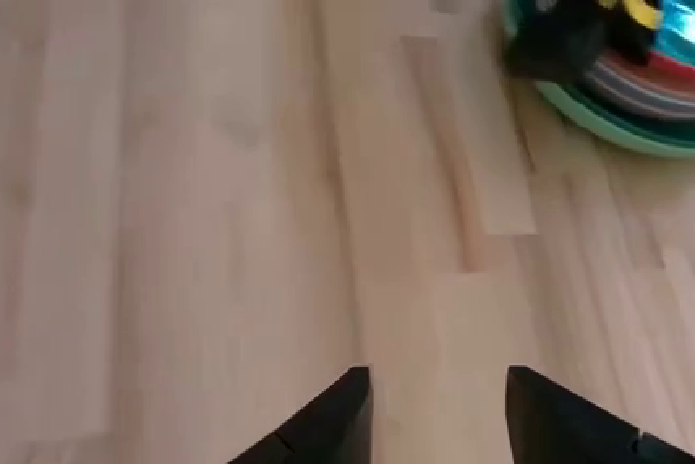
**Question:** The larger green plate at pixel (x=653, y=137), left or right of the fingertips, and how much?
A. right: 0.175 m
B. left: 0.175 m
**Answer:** A.

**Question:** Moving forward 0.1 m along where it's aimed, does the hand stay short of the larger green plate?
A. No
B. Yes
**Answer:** B.

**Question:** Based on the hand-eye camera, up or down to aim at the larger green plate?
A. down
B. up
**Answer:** B.

